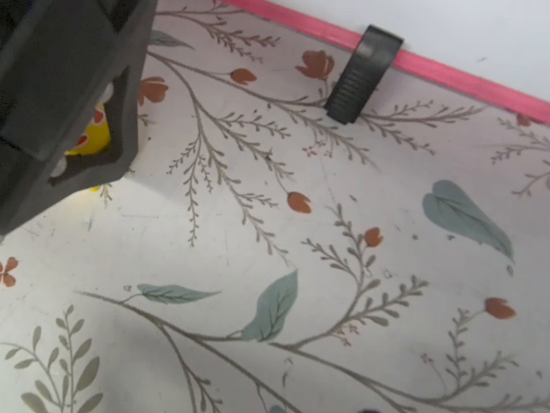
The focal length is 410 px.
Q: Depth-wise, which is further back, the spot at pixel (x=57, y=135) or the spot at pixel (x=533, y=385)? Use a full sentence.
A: Looking at the spot at pixel (x=57, y=135) and the spot at pixel (x=533, y=385), the one further back is the spot at pixel (x=533, y=385).
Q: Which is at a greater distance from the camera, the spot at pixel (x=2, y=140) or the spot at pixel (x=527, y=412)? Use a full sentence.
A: Of the pair the spot at pixel (x=2, y=140) and the spot at pixel (x=527, y=412), the one farther out is the spot at pixel (x=527, y=412).
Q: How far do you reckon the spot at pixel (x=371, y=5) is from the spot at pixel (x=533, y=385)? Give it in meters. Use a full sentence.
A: A string stretched from the spot at pixel (x=371, y=5) to the spot at pixel (x=533, y=385) would measure 0.129 meters.
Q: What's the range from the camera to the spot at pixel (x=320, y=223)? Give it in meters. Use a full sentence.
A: The spot at pixel (x=320, y=223) has a depth from the camera of 0.166 meters.
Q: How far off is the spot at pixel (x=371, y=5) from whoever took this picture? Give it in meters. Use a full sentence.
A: The spot at pixel (x=371, y=5) sits 0.170 meters from the camera.
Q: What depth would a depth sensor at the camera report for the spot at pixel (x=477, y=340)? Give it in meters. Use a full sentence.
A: Relative to the camera, the spot at pixel (x=477, y=340) sits at a depth of 0.157 meters.
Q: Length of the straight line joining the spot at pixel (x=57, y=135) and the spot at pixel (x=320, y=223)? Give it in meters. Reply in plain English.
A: Straight-line distance, the spot at pixel (x=57, y=135) to the spot at pixel (x=320, y=223): 0.110 meters.
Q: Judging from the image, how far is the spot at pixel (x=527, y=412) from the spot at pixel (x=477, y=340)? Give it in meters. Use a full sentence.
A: The distance of the spot at pixel (x=527, y=412) from the spot at pixel (x=477, y=340) is about 0.021 meters.
